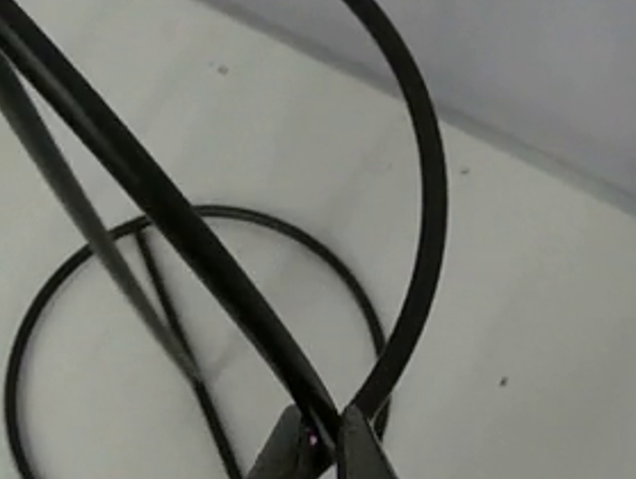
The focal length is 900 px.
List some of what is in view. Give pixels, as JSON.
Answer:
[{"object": "black wire stand", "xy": [438, 217]}]

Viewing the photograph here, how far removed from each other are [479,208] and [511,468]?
0.107m

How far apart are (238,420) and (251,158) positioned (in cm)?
11.2

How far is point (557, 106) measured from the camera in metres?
0.357

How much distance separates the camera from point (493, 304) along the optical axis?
0.348 metres

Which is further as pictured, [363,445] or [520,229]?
[520,229]

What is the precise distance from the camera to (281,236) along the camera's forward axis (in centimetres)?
36.3

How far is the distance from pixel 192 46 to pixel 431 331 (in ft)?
0.548

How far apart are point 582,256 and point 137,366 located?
0.181m

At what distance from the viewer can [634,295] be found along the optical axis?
349mm

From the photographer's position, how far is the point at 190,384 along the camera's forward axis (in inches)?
13.28

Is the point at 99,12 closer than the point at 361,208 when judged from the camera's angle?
No

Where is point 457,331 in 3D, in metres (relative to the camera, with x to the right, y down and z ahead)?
(0.054, 0.036, 0.344)

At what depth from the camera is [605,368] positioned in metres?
0.336

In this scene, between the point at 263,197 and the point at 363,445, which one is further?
the point at 263,197

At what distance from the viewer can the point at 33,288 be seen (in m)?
0.356

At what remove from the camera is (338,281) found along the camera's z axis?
35.4cm

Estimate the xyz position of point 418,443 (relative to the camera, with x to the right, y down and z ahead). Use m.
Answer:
(0.037, 0.076, 0.325)
